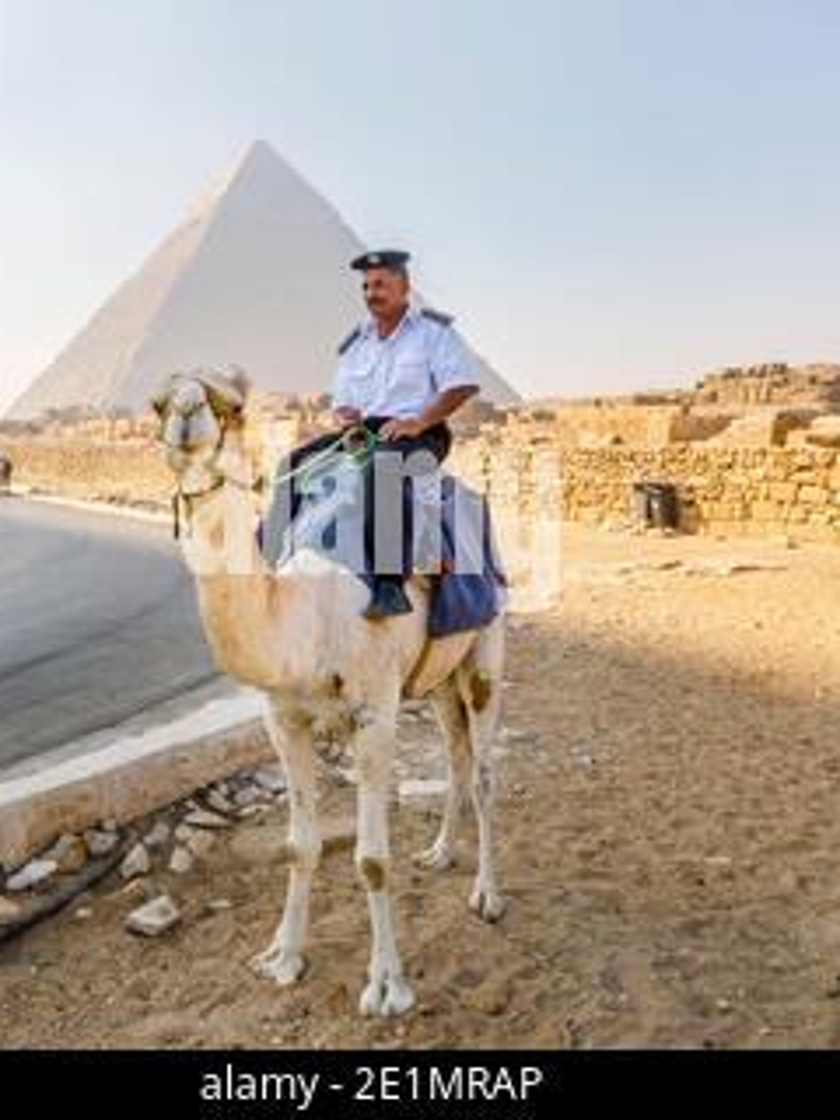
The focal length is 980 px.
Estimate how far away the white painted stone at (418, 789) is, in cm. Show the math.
Opposite edges: (397, 790), (446, 790)
Real span ≈ 29.1 cm
Apparent span = 446 - 397 = 49 px
Distance from the camera = focal length × real span / apparent span = 980 × 29.1 / 49 = 582.0 cm
